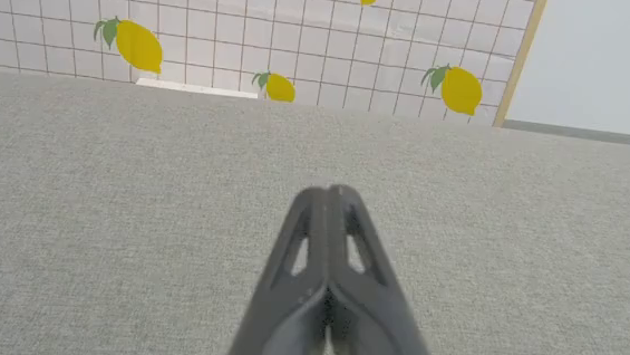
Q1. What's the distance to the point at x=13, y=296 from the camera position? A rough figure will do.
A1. About 10 in.

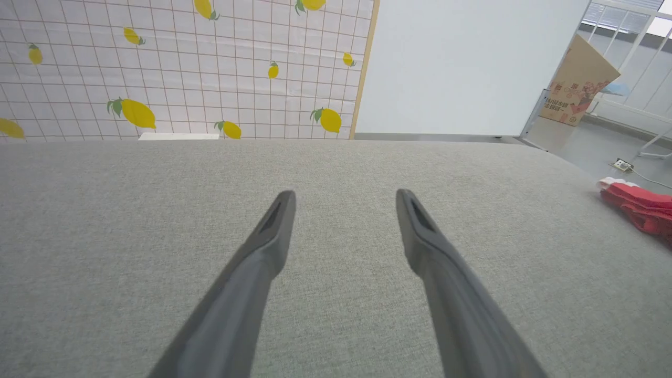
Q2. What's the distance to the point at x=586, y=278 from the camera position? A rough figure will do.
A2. About 9 in.

